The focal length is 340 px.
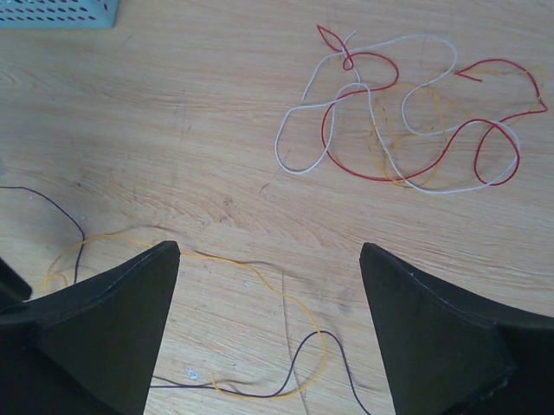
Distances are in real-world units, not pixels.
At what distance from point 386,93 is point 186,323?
327mm

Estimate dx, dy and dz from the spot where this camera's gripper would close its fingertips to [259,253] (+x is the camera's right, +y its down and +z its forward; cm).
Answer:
(-1.5, 2.9, 21.1)

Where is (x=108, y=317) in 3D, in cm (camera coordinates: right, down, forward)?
(-4.3, 2.8, 8.6)

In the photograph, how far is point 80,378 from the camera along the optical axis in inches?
2.90

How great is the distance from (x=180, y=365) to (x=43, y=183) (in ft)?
0.915

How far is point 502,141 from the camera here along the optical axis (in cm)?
33.9

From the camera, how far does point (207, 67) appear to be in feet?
1.344

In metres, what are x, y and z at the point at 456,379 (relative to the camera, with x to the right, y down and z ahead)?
(0.038, 0.037, 0.073)

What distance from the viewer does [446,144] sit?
348mm

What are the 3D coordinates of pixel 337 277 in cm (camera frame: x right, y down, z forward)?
(5.9, 6.8, 34.3)

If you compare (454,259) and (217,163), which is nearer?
(454,259)

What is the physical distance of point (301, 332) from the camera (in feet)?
1.112

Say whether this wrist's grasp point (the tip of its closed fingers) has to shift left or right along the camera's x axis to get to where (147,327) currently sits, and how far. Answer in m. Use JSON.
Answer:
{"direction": "left", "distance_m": 0.038}

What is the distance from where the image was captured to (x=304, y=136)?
37.5 centimetres

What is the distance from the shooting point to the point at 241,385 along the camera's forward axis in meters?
0.339

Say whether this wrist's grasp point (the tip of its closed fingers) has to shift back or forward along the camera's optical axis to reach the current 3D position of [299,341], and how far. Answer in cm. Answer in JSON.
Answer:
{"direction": "forward", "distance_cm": 18.9}

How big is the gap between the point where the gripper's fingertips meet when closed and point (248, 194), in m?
0.228

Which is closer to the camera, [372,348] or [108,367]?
[108,367]

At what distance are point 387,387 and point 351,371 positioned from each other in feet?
0.115

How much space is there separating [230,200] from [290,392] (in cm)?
20.5

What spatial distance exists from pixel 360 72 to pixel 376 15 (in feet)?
0.242

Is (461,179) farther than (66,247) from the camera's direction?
No

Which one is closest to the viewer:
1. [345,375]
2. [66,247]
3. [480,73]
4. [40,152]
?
[345,375]

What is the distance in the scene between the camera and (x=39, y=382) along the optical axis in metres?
0.063

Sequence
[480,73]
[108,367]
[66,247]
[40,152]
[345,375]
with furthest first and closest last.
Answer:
[40,152] > [66,247] > [480,73] > [345,375] > [108,367]

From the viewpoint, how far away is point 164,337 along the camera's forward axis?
1.180 ft

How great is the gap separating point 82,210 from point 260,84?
258 millimetres
